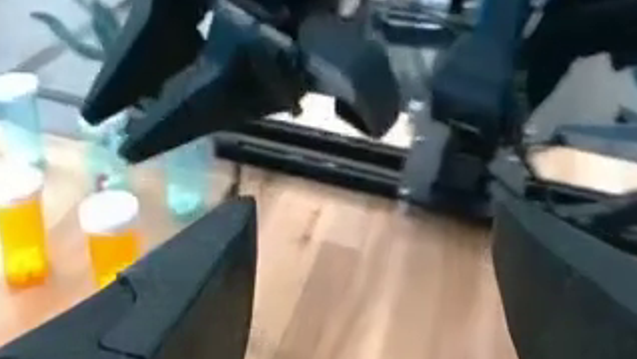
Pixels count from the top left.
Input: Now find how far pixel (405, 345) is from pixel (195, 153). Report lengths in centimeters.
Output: Approximately 24.9 centimetres.
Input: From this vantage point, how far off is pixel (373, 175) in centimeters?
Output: Approximately 69.7 centimetres.
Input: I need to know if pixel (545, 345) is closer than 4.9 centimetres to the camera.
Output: No.
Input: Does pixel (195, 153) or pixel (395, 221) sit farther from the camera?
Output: Pixel (395, 221).
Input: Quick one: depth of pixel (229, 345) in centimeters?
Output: Approximately 8.9 centimetres.
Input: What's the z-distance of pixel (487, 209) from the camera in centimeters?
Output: Approximately 65.0 centimetres.
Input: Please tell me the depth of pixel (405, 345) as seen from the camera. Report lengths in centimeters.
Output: Approximately 53.1 centimetres.
